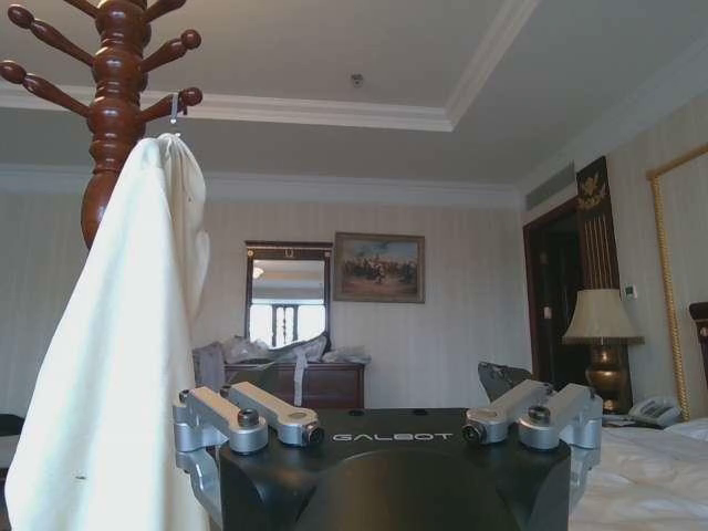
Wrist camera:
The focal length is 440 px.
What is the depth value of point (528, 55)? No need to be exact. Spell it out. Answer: Two hundred thirty-three centimetres
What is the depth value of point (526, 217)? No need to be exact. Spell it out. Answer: Four hundred seven centimetres
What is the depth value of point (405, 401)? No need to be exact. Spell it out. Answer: Three hundred sixty-nine centimetres
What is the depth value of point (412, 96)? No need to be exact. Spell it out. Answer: Two hundred ninety-one centimetres
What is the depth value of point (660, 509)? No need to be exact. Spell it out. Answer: Ninety-five centimetres
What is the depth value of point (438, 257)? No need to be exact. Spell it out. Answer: Three hundred ninety-eight centimetres
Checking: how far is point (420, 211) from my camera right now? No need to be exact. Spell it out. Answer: Four hundred four centimetres
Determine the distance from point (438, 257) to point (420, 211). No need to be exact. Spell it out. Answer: Forty-five centimetres
